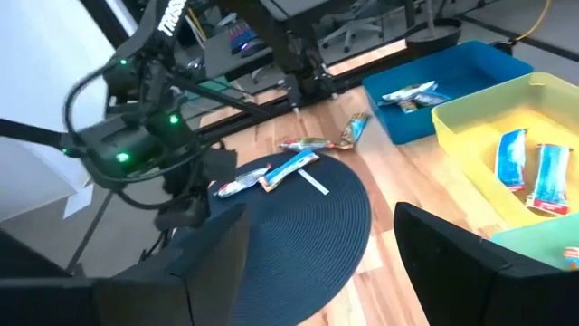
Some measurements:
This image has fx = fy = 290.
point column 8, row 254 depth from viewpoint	158.0 cm.
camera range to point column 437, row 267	7.8 cm.
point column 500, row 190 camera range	34.8 cm.
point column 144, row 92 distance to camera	33.8 cm.
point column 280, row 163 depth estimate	62.2 cm.
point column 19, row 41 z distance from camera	257.1 cm.
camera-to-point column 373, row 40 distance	304.5 cm.
